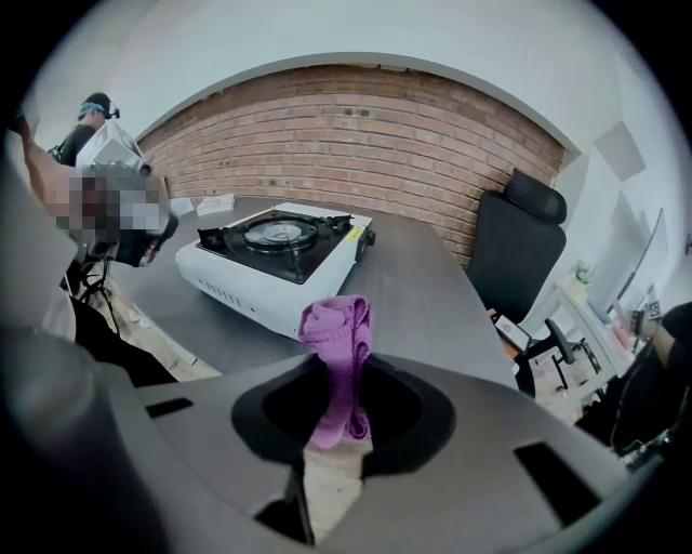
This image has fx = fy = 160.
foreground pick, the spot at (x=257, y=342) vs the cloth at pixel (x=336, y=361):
the cloth at pixel (x=336, y=361)
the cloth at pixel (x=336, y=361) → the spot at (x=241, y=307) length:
6 inches
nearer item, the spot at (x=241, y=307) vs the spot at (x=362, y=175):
the spot at (x=241, y=307)
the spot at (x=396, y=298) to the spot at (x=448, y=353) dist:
5 inches
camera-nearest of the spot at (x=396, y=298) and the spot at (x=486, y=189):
the spot at (x=396, y=298)
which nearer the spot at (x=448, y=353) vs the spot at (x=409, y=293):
the spot at (x=448, y=353)
